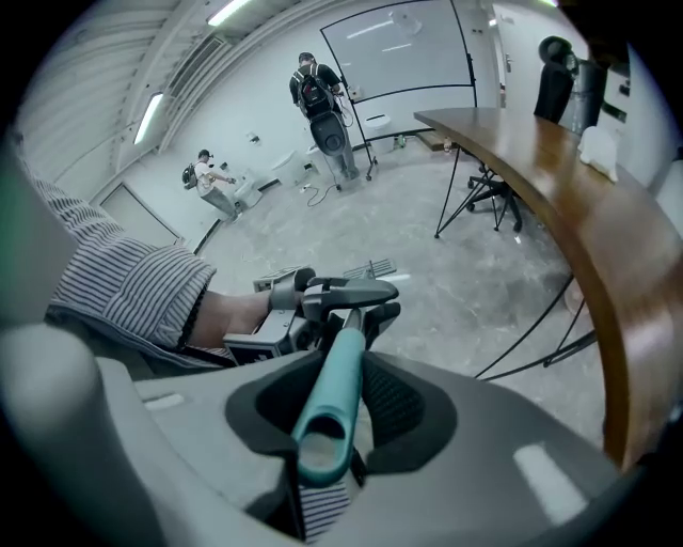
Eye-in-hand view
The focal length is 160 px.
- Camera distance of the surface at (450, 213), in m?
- Depth: 1.08 m.
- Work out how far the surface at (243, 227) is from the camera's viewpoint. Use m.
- Close to 2.60 m.
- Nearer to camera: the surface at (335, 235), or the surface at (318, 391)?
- Pretty sure it's the surface at (318, 391).
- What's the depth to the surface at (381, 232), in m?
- 1.23 m, roughly.
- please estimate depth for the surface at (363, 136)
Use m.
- About 1.55 m.
